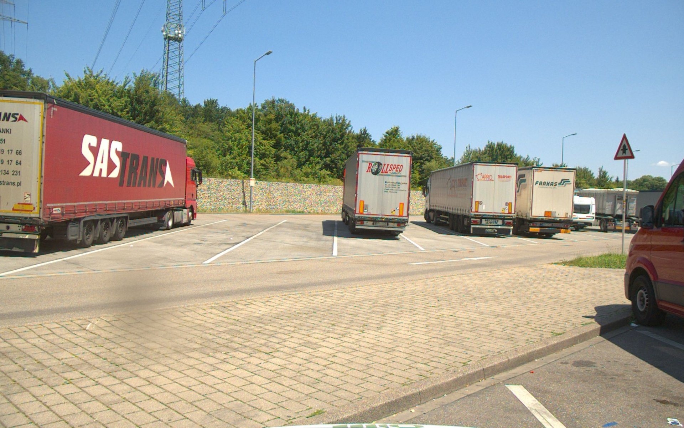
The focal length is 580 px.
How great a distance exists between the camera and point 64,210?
51.8 feet

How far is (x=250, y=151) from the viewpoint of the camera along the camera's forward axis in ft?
171

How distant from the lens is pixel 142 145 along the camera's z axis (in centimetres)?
2178

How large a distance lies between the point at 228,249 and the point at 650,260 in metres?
13.7

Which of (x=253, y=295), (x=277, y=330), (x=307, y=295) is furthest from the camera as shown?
(x=253, y=295)

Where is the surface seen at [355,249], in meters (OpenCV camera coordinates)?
(0.30, 1.36, 21.17)

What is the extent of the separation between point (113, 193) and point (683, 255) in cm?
1696

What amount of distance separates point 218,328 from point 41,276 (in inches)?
294

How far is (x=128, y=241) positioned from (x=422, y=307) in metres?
14.8

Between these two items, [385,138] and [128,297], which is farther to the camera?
[385,138]

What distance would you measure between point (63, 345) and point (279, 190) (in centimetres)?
4572

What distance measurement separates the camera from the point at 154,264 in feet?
48.4

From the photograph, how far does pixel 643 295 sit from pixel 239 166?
149 ft

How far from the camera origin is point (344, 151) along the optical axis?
60957 mm

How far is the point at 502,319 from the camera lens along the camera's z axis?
765 cm

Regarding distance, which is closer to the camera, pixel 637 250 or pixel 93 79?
pixel 637 250

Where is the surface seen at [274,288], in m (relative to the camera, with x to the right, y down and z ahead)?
(-1.33, 1.36, 10.53)

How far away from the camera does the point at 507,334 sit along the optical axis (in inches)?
270

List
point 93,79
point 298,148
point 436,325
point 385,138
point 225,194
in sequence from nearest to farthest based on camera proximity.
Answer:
point 436,325 → point 93,79 → point 225,194 → point 298,148 → point 385,138

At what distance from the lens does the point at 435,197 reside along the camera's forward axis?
43.2 m

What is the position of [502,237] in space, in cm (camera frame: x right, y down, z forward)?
(863, 142, 3211)

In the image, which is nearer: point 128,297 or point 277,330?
point 277,330

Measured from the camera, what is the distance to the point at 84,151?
55.3 feet
